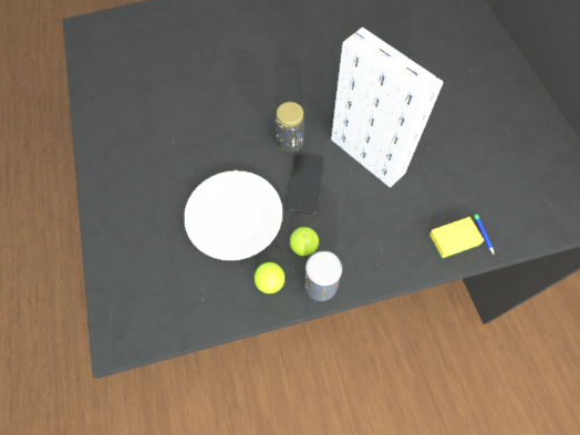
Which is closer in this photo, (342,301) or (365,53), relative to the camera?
(365,53)

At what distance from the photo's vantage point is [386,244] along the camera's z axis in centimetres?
100.6

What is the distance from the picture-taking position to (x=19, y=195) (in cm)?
211.7

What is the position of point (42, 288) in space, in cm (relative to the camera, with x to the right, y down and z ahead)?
(-105.0, 30.1, 192.7)

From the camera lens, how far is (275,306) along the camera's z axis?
95.2 cm

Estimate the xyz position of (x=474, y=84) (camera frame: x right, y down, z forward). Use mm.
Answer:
(464, -335, 1184)

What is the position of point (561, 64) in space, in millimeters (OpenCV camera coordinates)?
(632, -356, 1103)

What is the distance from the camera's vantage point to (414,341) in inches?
71.87

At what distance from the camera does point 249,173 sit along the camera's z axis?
1.060 meters

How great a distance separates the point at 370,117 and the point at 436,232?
0.279 metres

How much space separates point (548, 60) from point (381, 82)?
567mm

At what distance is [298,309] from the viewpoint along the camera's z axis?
94.9 centimetres

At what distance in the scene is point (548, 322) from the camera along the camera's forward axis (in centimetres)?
185.2

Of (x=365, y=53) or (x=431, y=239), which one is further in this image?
(x=431, y=239)

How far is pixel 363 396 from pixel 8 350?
55.53 inches

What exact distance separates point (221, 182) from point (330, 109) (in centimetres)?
33.5

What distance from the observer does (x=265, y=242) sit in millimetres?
990

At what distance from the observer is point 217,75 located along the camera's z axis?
121.1 cm

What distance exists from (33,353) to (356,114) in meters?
1.626

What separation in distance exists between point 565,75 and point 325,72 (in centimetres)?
55.8
